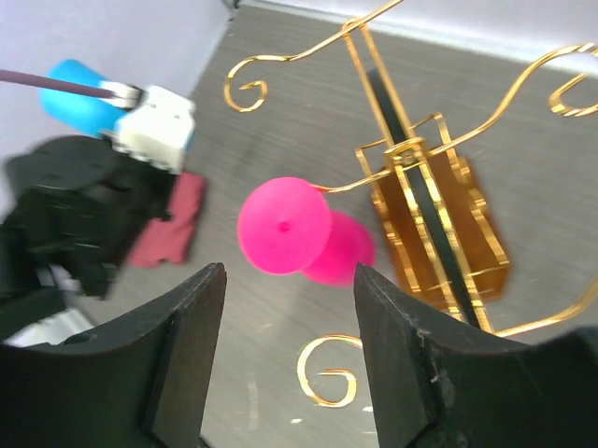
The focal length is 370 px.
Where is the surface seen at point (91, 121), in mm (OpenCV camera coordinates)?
(-247, -130, 443)

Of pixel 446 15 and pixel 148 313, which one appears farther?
pixel 446 15

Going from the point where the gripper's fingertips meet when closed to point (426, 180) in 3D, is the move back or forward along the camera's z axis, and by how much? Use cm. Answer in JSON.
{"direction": "forward", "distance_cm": 8.9}

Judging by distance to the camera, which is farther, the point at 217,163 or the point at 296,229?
the point at 217,163

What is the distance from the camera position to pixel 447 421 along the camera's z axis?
2.57 inches

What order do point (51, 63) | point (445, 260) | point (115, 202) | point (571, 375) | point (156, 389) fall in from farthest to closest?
point (51, 63) → point (115, 202) → point (445, 260) → point (156, 389) → point (571, 375)

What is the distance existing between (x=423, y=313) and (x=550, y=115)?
0.51 m

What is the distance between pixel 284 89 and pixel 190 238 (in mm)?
316

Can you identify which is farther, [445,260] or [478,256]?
[478,256]

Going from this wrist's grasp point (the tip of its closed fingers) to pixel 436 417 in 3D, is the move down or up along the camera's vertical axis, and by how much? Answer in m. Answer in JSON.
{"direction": "down", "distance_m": 0.017}

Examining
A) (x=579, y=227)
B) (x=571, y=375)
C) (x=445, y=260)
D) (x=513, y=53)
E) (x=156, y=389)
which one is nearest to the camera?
(x=571, y=375)

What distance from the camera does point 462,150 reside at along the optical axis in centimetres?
50.3

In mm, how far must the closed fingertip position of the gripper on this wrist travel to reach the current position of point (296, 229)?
130

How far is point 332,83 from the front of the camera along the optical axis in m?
0.61

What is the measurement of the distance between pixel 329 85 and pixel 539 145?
1.067 feet

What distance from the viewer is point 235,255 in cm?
61.5

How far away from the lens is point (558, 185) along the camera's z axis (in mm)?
447

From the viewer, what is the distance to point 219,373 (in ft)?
1.90

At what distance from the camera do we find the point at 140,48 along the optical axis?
685 millimetres

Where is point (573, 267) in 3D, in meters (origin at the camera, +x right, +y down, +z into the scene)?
(0.325, 0.046, 0.422)

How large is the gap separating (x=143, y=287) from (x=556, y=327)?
0.64 m

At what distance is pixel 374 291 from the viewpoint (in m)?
0.11

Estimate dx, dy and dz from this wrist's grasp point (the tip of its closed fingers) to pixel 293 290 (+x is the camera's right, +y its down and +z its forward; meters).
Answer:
(0.002, 0.077, 0.409)

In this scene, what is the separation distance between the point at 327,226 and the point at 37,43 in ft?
1.92

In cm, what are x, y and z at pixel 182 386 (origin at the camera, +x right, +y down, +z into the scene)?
(-2.9, 4.1, 9.4)

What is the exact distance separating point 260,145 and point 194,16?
0.33 m

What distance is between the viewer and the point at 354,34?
2.026ft
